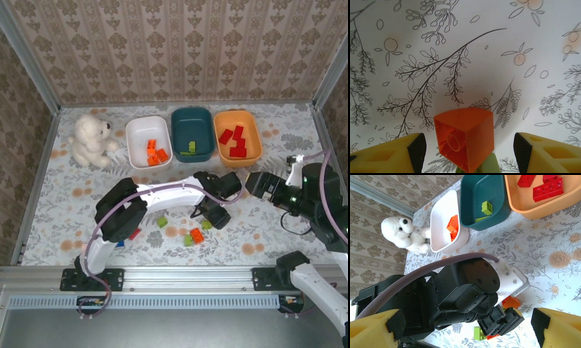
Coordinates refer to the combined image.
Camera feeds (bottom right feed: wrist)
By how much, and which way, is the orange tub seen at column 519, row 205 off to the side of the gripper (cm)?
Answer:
Right 14.8cm.
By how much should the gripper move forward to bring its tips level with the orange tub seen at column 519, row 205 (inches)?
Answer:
Approximately 13.5in.
